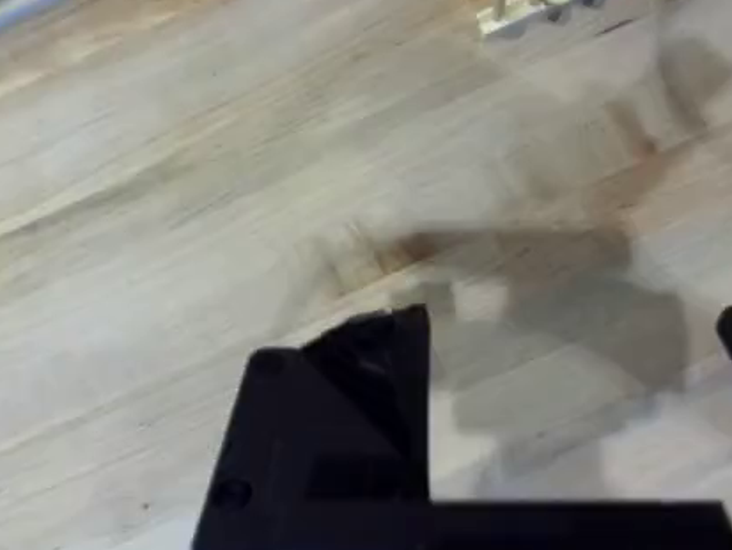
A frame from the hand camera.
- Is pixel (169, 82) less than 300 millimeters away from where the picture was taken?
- No.
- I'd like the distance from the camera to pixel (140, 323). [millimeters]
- The depth is 463 millimeters.
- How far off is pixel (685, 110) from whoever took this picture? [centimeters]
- It's about 41.4 centimeters away.
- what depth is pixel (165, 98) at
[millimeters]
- I'd estimate 468 millimeters.
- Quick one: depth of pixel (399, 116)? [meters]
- Looks like 0.443 meters.
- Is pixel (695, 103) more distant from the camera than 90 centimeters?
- No.
